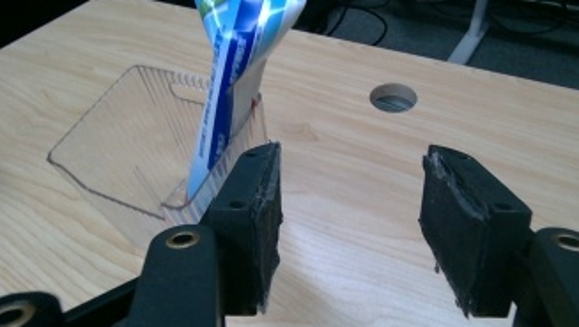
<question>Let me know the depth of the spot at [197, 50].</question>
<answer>0.514 m.</answer>
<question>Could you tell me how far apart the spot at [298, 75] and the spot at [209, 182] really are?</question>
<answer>0.264 m.</answer>
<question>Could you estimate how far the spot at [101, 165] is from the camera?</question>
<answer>0.279 m.</answer>
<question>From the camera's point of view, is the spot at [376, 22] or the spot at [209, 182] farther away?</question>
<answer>The spot at [376, 22].</answer>
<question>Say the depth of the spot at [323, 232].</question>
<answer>0.303 m.</answer>
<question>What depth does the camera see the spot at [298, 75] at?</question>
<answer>0.448 m.</answer>
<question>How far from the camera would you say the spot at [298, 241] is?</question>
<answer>0.301 m.</answer>
